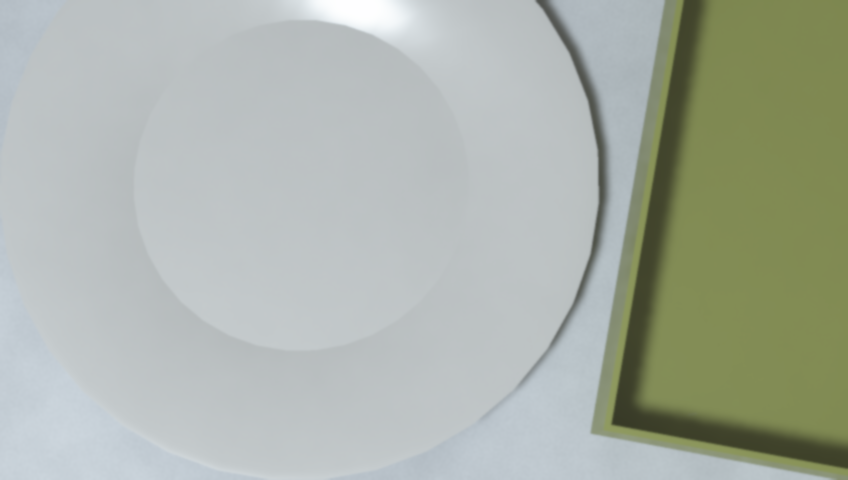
Input: Depth to pixel (232,158), please.
Output: around 59.0 centimeters
Input: Give me the range from the camera to pixel (665,159).
Output: around 59.1 centimeters
Input: Depth of pixel (480,251) from the viewer?
Output: around 58.3 centimeters
Input: Checking: how far is pixel (794,149) from my camera right now?
Output: around 59.2 centimeters
Input: Is pixel (808,339) more than 20 centimeters from where the picture was taken? Return a boolean.
Output: true
